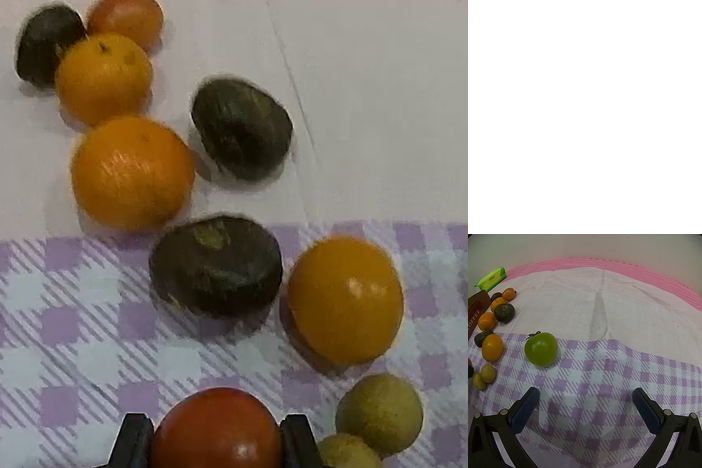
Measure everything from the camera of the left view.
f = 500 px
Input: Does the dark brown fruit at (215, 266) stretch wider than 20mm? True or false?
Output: true
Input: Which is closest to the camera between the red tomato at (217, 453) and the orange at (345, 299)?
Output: red tomato
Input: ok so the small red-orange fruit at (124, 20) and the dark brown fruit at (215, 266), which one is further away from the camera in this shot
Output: small red-orange fruit
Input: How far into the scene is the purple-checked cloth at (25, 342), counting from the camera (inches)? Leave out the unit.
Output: 6.0
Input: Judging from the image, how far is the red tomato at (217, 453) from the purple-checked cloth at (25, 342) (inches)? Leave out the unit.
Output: 3.2
